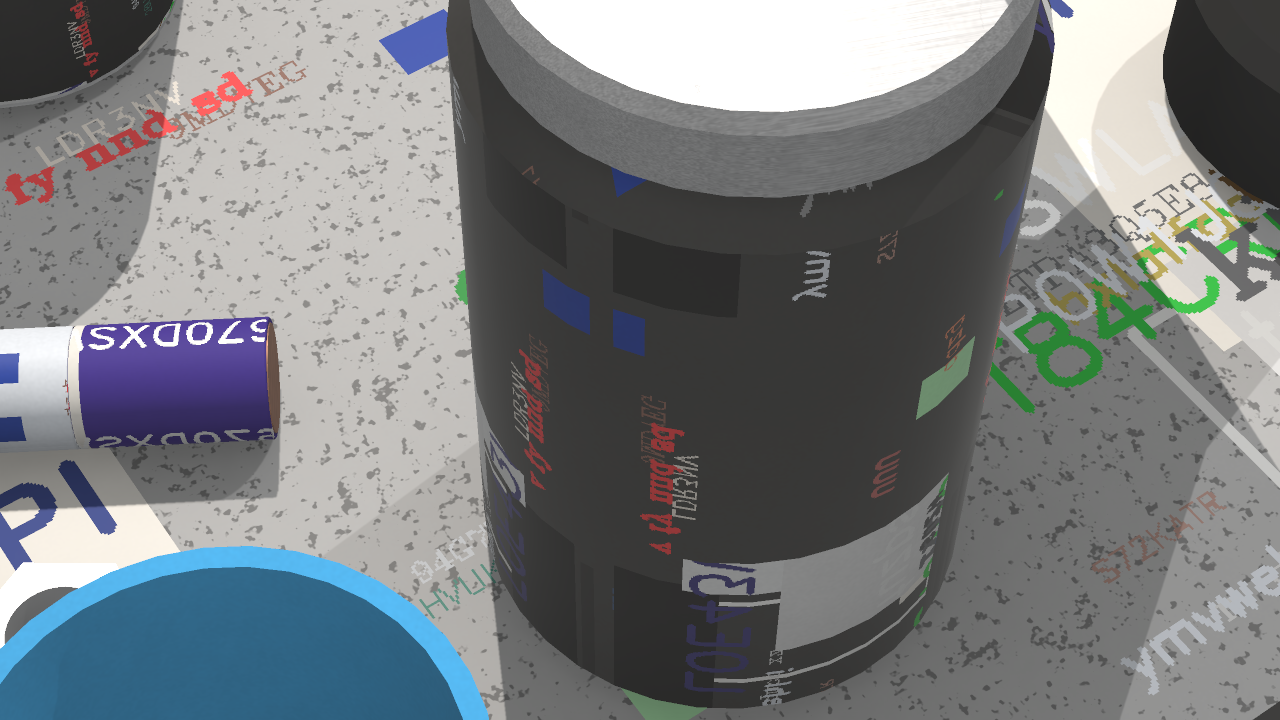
distance from camera to the surface at (47, 82) = 47 centimetres.
camera proximity the surface at (484, 374) vs the surface at (378, 248) = The surface at (484, 374).
deeper object, the surface at (276, 634) vs the surface at (329, 202) = The surface at (329, 202).
